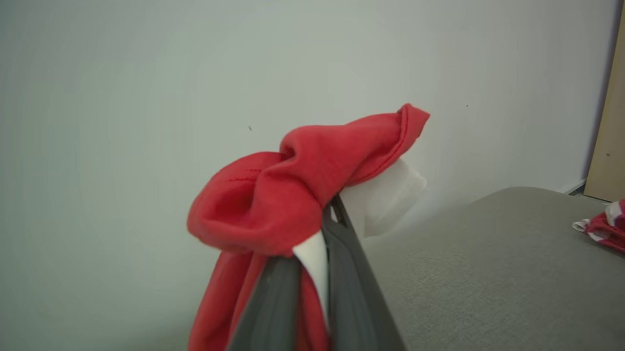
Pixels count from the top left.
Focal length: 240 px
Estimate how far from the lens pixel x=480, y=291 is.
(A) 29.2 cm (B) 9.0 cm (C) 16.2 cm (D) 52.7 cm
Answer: (A) 29.2 cm
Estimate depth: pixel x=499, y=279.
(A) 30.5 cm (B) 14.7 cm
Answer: (A) 30.5 cm
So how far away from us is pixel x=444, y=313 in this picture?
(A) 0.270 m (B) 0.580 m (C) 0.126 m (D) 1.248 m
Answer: (A) 0.270 m
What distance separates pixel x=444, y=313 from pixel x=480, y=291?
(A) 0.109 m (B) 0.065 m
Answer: (B) 0.065 m
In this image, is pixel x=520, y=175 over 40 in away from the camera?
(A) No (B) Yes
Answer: (A) No
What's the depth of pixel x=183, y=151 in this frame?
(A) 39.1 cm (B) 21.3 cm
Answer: (A) 39.1 cm
